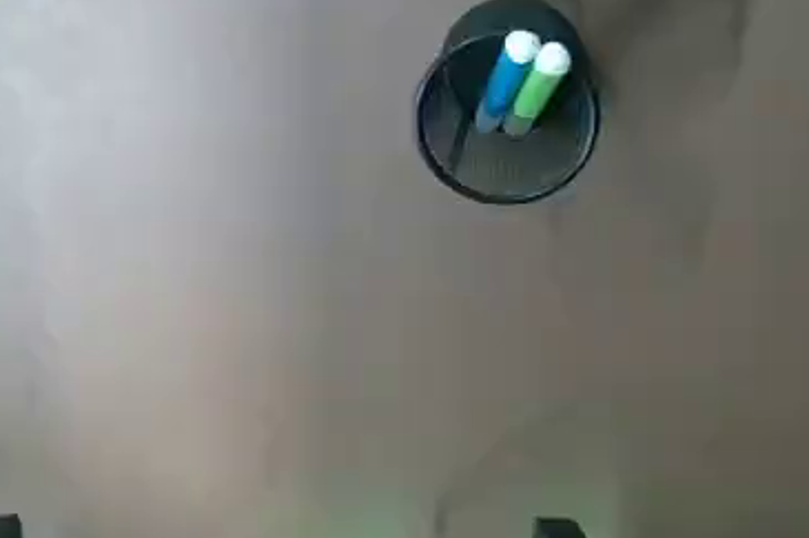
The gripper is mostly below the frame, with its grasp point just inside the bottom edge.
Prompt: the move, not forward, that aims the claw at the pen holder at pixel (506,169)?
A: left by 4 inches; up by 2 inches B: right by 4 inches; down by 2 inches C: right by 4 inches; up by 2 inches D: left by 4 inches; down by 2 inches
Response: C

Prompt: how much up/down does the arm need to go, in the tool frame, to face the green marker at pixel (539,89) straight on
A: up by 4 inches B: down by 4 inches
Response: A

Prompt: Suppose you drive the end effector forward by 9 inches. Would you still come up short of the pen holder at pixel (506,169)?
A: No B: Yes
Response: B

